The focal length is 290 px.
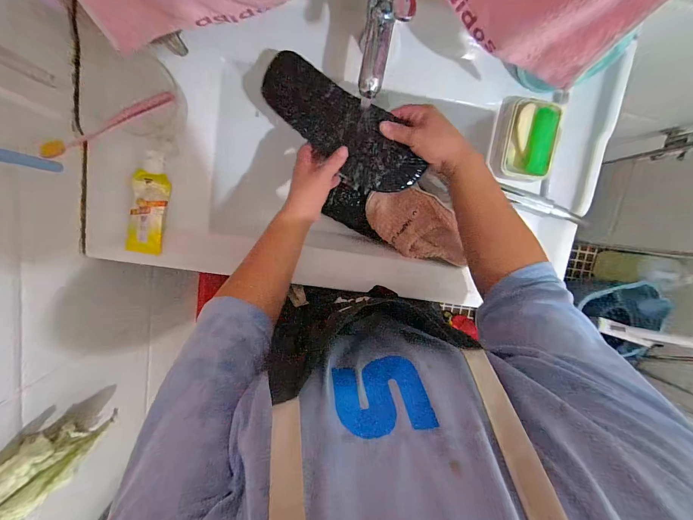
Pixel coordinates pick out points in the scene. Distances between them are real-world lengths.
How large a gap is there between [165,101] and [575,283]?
5.819ft

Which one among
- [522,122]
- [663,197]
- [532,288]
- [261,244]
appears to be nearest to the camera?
[532,288]

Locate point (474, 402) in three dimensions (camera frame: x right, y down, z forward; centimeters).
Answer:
(9.2, 10.2, 21.0)

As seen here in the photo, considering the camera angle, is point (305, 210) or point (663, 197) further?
point (663, 197)

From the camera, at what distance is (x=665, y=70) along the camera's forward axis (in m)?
0.732

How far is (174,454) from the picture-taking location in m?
0.218

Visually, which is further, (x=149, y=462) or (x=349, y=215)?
(x=349, y=215)

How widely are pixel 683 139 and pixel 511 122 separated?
2.064 ft

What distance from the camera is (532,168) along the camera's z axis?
484 mm

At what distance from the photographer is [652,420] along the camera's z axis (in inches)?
7.55

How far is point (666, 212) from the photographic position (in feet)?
3.308

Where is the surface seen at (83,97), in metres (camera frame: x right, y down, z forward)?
(-0.376, -0.232, 0.417)

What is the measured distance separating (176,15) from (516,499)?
0.551 m

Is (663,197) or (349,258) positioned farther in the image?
(663,197)

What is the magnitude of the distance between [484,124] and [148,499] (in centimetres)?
63.2

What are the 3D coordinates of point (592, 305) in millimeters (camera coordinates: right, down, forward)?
(952, 176, 1130)

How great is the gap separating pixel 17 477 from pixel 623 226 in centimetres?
176.6

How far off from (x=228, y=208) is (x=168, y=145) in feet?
0.419

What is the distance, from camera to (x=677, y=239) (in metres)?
0.999

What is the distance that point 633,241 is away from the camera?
116.4 cm

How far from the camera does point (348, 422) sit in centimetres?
22.1

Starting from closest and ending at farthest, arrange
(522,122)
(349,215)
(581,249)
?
(522,122) → (349,215) → (581,249)

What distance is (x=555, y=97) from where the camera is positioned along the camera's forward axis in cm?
49.6
